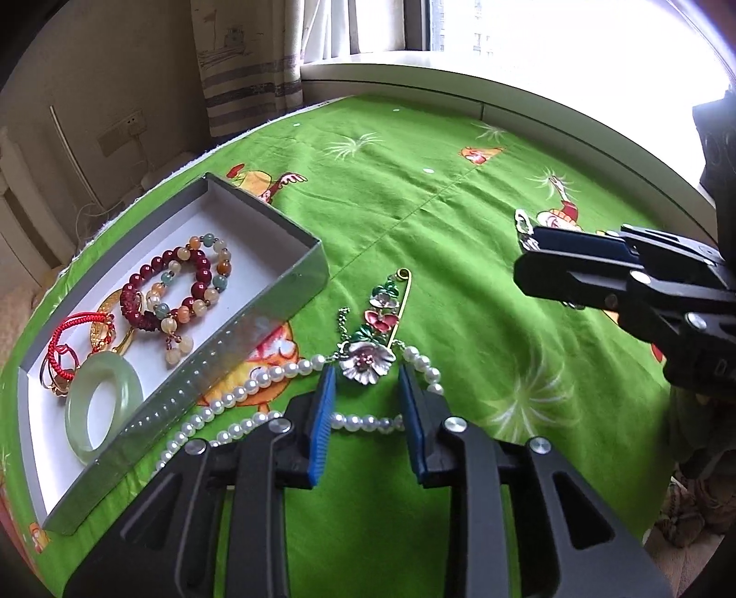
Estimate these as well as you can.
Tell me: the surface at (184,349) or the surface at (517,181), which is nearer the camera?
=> The surface at (184,349) sits closer.
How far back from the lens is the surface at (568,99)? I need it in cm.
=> Looks like 25.7 cm.
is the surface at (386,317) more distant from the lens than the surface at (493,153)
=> Nope
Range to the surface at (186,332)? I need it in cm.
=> Maybe 14.6 cm.
